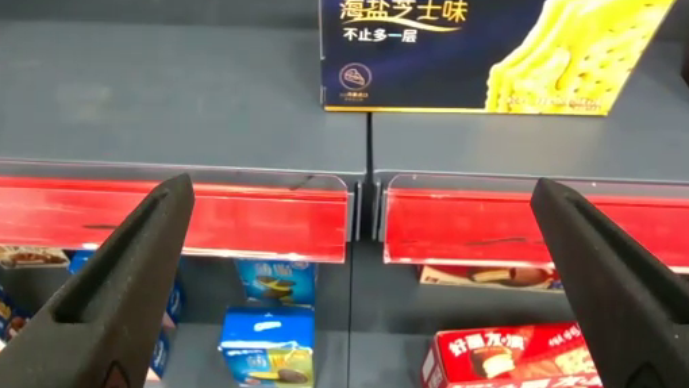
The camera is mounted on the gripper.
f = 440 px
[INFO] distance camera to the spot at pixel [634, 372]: 8.2 cm
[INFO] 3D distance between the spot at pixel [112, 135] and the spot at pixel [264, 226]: 10.0 cm
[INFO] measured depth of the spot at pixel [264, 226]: 23.7 cm
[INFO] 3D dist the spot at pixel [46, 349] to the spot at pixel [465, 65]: 22.1 cm
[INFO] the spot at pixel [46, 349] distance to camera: 6.9 cm
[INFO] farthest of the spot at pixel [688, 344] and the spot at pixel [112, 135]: The spot at pixel [112, 135]
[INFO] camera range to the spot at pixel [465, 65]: 23.6 cm
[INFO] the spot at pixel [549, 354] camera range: 46.9 cm
